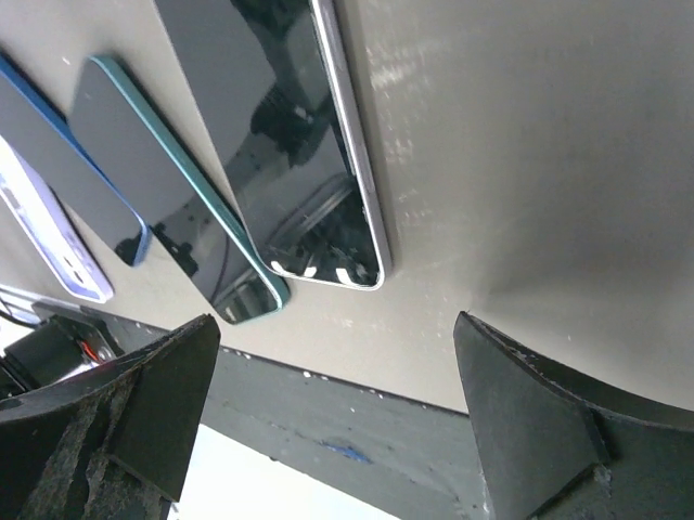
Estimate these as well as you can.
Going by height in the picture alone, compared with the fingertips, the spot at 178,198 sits higher.
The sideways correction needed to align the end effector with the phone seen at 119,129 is 0.11m to the left.
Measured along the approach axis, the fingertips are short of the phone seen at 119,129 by 0.10m.
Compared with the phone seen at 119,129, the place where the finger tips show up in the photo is lower.
